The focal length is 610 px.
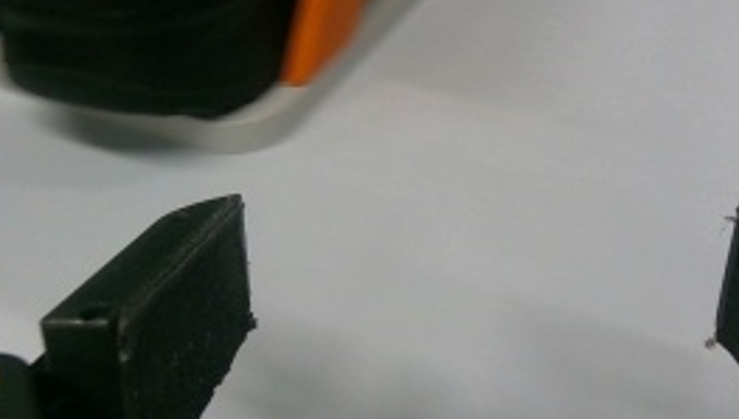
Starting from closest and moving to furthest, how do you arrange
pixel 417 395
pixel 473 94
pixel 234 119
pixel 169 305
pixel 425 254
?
pixel 169 305
pixel 417 395
pixel 425 254
pixel 234 119
pixel 473 94

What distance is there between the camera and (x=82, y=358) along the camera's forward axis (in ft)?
0.211

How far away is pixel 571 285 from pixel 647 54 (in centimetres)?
14.4

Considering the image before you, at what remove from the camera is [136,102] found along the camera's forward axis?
0.185 meters

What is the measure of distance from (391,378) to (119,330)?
0.091 m

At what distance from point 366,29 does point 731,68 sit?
0.157 metres

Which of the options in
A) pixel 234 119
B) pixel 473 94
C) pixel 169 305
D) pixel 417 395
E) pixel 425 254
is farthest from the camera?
pixel 473 94

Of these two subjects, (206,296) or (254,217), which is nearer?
(206,296)

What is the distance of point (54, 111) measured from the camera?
0.226 meters

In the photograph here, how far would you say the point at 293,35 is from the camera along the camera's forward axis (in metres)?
0.214

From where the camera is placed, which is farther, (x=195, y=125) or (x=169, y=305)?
(x=195, y=125)

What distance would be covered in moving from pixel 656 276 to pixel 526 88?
99 mm

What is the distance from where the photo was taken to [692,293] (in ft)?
0.530

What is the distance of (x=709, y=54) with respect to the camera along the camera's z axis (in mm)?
257

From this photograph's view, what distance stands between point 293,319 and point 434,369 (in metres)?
0.038

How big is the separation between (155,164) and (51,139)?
0.131 feet

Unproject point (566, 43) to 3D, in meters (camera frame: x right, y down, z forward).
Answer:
(0.087, -0.073, 0.263)

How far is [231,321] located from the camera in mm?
92

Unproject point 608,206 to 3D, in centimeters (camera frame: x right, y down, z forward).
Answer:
(7.6, -0.1, 18.7)

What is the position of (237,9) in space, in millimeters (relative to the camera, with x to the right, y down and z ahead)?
(-39, -60, 187)

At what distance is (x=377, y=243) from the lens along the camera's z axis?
0.176 metres

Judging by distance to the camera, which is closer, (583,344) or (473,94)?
(583,344)

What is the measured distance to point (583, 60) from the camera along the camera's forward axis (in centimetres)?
25.2
